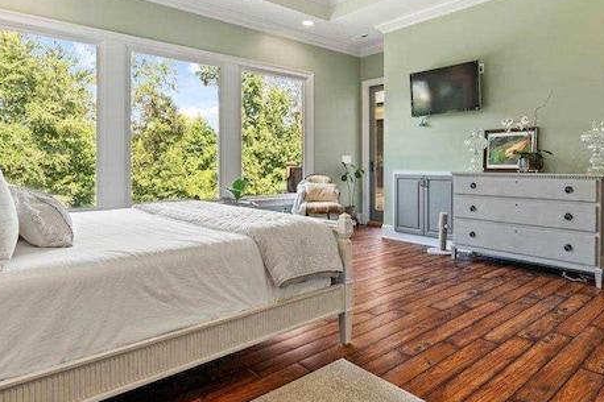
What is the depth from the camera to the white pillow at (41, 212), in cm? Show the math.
Opposite edges: (9, 186), (72, 245)
Physical size across the view ≈ 35.9 cm
Size in pixels = √((72 − 9)² + (245 − 186)²) = 86 px
Focal length ≈ 390 px
Distance from the camera = focal length × physical size ÷ size in pixels = 390 × 35.9 ÷ 86 = 162.8 cm
